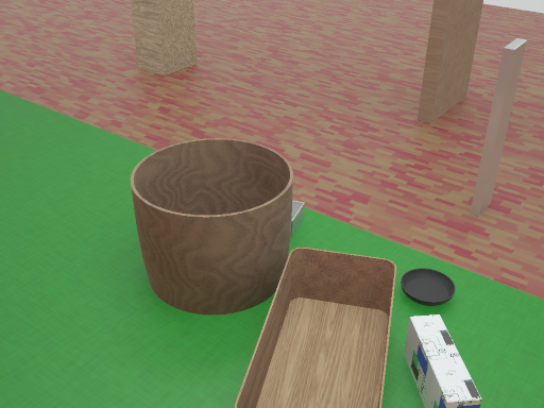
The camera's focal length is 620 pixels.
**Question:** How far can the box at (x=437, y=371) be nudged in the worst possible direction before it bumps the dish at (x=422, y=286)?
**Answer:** 0.067 metres.

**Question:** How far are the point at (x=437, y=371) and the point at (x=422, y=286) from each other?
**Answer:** 0.195 metres.

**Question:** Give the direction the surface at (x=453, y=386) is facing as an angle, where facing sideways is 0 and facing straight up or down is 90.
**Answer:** 90°.

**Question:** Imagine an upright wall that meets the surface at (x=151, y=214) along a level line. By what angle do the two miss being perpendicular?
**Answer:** 90°.

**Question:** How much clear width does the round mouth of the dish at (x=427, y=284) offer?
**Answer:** 0.061 metres.

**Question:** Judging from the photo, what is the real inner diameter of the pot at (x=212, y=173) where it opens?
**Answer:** 0.179 metres.

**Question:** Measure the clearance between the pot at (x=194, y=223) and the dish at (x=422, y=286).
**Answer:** 0.139 metres.

